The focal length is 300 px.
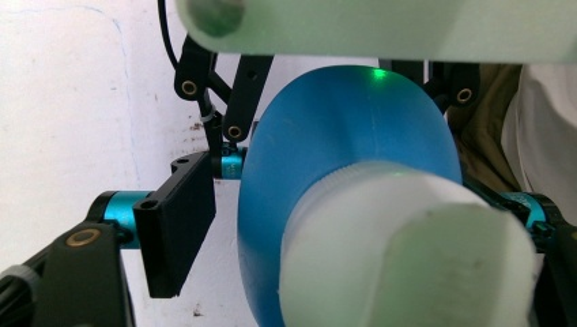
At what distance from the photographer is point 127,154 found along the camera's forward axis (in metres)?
0.275

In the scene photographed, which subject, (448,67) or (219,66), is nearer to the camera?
(448,67)

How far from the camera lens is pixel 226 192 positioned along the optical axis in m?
0.280

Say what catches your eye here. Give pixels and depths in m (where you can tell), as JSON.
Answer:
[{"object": "cap", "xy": [408, 251]}, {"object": "bottle", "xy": [340, 128], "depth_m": 0.052}]

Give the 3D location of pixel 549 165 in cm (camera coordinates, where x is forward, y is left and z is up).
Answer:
(34.1, -30.3, -0.2)

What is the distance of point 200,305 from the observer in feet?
0.935

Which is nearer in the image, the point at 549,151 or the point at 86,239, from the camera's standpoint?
the point at 86,239

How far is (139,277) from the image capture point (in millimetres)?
281

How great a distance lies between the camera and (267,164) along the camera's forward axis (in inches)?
2.23

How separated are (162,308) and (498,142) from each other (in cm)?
45.3

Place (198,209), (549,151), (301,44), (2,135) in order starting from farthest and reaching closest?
(549,151)
(2,135)
(198,209)
(301,44)

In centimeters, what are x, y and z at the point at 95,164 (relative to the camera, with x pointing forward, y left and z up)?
(27.4, 18.0, -0.1)

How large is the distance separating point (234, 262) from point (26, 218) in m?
0.198

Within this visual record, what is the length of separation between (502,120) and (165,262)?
1.510 feet

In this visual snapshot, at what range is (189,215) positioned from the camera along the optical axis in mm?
99

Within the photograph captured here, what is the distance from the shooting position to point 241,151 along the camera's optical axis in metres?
0.114

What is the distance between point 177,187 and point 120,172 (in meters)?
0.219

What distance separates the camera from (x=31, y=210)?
0.898ft
